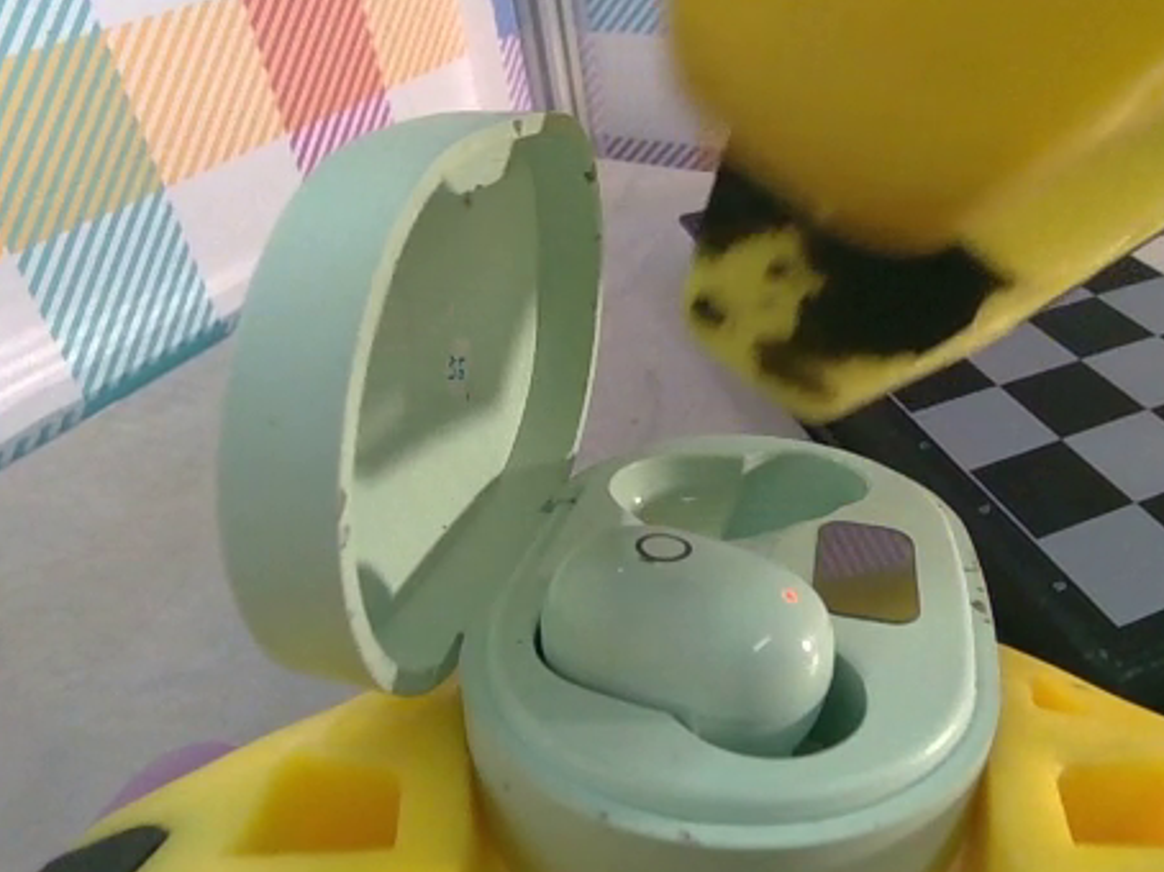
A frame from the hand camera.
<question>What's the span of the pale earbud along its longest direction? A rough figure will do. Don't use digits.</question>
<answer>Two centimetres.</answer>
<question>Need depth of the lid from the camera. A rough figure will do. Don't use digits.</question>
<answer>Eight centimetres.</answer>
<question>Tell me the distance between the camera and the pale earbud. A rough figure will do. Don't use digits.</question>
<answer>Seven centimetres.</answer>
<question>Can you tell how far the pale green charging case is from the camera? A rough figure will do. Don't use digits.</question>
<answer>Eight centimetres.</answer>
